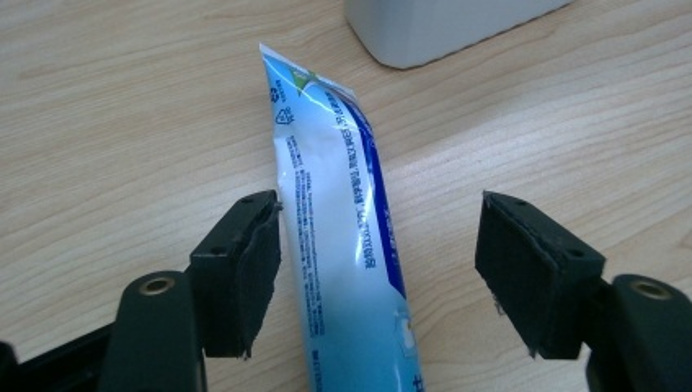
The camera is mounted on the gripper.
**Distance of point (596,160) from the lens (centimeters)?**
I'd estimate 17.2 centimeters.

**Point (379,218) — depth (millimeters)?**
Close to 131 millimeters.

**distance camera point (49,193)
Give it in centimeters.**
It's about 18.3 centimeters away.

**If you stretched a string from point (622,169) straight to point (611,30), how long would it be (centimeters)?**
approx 9.0 centimeters

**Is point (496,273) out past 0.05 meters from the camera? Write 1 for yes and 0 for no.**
1

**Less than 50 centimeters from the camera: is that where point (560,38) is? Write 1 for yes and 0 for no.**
1

